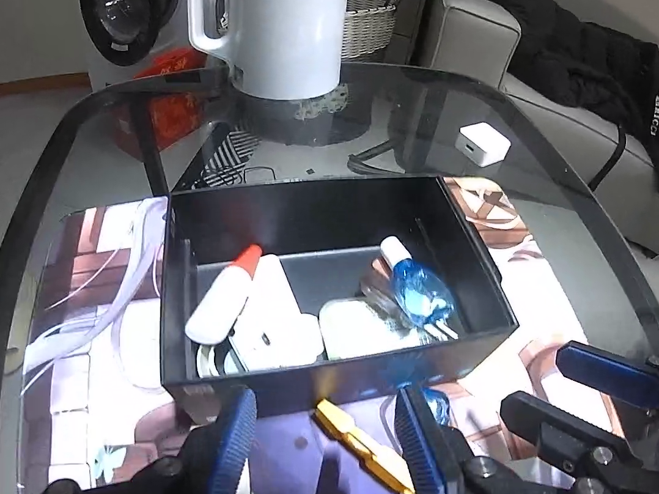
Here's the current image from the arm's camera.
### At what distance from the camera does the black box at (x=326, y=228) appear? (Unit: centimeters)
26

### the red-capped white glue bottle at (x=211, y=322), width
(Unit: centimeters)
2

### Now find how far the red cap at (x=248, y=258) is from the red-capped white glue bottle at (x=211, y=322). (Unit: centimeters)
6

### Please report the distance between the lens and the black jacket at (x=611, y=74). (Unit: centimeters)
73

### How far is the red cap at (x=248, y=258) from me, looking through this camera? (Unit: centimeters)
24

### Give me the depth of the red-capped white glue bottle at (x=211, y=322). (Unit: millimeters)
195

